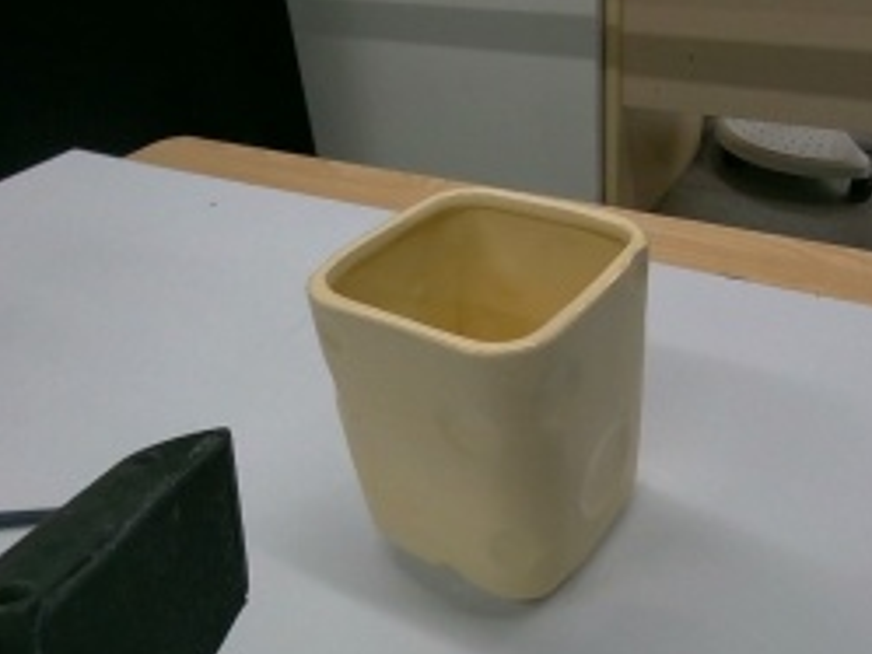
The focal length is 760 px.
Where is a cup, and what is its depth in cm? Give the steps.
Pixel: (474, 302)
Opposite edges: (464, 573), (482, 189)
Size in pixels = √((482 − 464)² + (573 − 189)²) = 384 px
Physical size ≈ 12.7 cm
Distance = focal length × physical size / size in pixels = 760 × 12.7 / 384 = 25.1 cm
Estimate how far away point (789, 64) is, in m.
1.284
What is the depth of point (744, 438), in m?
0.309
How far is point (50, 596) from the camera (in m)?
0.059
